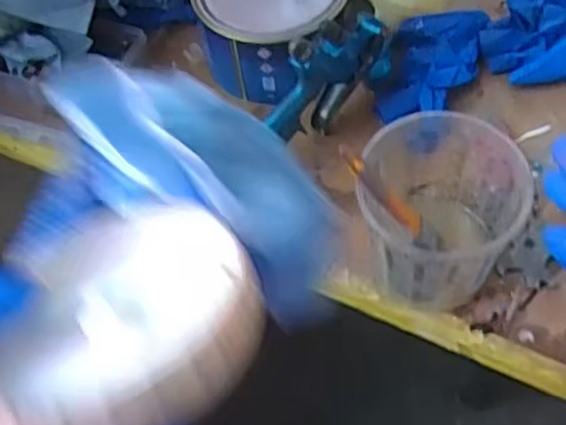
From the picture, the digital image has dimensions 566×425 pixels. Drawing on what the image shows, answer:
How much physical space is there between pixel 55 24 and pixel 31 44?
27 millimetres

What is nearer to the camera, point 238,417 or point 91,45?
point 91,45

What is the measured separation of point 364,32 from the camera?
557mm

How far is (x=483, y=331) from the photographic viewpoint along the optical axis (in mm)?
506

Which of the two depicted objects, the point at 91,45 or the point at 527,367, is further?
the point at 91,45

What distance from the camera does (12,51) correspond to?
2.014ft

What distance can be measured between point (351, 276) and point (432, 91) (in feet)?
0.584

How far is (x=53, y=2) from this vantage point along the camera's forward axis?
60.8cm

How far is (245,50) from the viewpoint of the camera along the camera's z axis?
56.9 centimetres

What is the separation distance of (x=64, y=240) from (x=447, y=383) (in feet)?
3.523

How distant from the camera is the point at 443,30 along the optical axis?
63.1 centimetres

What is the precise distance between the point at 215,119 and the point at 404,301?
276 millimetres

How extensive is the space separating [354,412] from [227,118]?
1015 millimetres

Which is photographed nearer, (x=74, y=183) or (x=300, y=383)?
(x=74, y=183)

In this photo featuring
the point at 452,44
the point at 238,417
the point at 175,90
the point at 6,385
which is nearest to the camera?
the point at 6,385

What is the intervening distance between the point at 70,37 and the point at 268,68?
0.602 feet

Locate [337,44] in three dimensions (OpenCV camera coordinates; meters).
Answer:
(0.042, -0.129, 0.538)

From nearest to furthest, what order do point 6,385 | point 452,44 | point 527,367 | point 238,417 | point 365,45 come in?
1. point 6,385
2. point 527,367
3. point 365,45
4. point 452,44
5. point 238,417

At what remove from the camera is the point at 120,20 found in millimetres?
630

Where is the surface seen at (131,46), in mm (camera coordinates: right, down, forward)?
(-134, -147, 624)

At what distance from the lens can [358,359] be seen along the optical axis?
123.9 cm

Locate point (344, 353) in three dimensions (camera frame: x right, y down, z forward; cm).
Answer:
(10.7, 24.6, 123.5)

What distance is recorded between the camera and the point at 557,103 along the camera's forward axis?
23.45 inches
